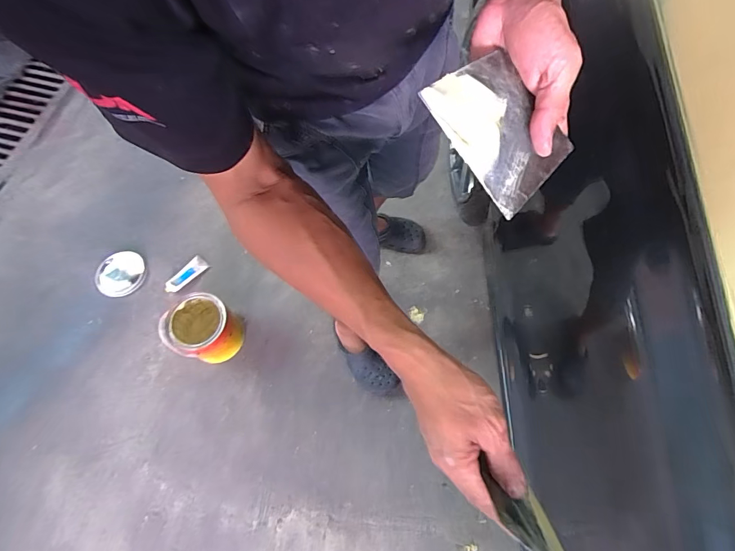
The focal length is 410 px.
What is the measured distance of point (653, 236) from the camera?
42.1cm

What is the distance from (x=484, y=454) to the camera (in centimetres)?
33.2

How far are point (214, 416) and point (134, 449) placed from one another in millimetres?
212

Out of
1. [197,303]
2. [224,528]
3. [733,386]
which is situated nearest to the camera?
[733,386]

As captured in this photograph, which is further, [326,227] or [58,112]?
[58,112]

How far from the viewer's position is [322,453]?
106.8cm

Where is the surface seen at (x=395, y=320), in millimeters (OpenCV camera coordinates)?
(25, 39, 353)

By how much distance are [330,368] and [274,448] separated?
9.86 inches

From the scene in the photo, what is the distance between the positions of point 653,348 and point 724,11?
320mm

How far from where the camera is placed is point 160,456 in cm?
107.8

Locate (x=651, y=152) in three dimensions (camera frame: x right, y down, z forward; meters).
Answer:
(0.294, -0.128, 0.420)

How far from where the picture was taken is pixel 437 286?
48.79 inches

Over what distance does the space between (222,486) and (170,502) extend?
5.10 inches

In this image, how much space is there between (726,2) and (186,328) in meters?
1.21

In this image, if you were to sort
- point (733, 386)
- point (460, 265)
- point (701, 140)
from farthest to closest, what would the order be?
point (460, 265) → point (701, 140) → point (733, 386)

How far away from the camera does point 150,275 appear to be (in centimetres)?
130.0

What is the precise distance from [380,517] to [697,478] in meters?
0.81

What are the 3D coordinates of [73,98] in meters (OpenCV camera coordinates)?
(-1.299, -0.781, 1.836)

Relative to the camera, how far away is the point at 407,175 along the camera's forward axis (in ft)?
2.83

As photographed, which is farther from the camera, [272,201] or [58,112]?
[58,112]

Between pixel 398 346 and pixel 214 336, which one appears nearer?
pixel 398 346

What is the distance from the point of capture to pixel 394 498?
3.352 feet

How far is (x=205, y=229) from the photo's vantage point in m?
1.40
